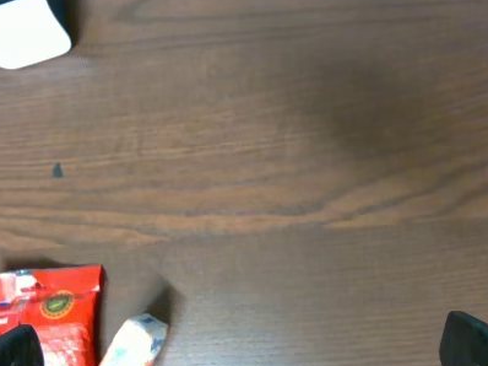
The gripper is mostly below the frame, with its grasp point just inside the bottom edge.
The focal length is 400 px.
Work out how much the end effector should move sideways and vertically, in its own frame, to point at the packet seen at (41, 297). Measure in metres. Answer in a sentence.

In gripper coordinates, pointing the fingers straight at the packet seen at (41, 297) calls for a shift of 0.168 m to the left and 0.144 m down.

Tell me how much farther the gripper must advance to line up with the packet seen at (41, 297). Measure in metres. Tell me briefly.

0.210 m from the fingertips.

